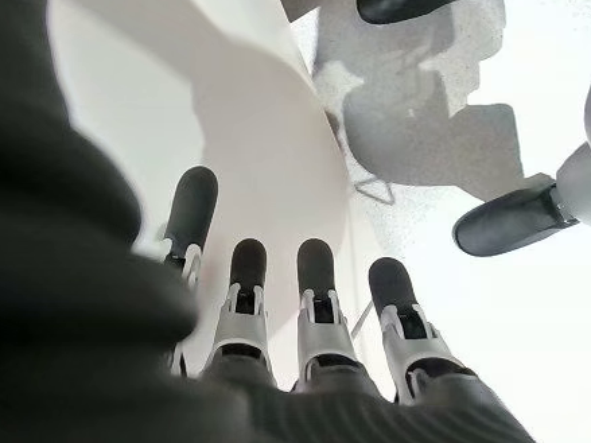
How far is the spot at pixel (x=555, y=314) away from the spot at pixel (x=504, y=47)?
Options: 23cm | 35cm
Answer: 35cm
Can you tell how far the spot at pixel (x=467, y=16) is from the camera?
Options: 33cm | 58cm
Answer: 58cm
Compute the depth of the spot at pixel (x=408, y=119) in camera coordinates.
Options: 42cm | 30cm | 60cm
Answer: 60cm
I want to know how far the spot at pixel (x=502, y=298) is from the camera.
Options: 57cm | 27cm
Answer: 57cm
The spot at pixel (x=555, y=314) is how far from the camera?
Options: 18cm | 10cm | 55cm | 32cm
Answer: 55cm
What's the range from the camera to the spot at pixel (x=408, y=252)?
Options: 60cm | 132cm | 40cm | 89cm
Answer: 60cm
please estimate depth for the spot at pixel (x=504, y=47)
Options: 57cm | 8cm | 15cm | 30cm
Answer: 57cm
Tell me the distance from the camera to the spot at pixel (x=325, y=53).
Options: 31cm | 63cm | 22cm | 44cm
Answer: 63cm
